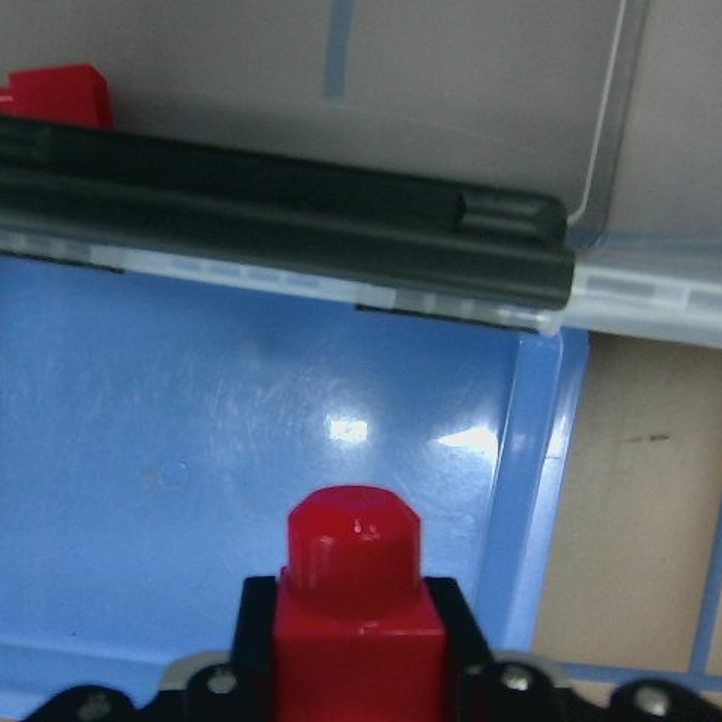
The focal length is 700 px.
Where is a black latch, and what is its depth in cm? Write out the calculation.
Position in the image: (224, 211)
Endpoints: (234, 260), (250, 153)
Span in pixels = sqrt((250 - 234)^2 + (260 - 153)^2) = 108 px
Real span: about 3.0 cm
Distance from the camera = focal length * real span / span in pixels = 700 * 3.0 / 108 = 19.4 cm
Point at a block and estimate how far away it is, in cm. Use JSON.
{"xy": [352, 594], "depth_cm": 13.0}
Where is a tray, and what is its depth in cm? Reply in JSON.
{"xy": [194, 436], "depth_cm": 36.8}
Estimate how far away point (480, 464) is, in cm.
37.2
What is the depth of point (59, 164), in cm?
18.8
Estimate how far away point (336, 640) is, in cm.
12.7
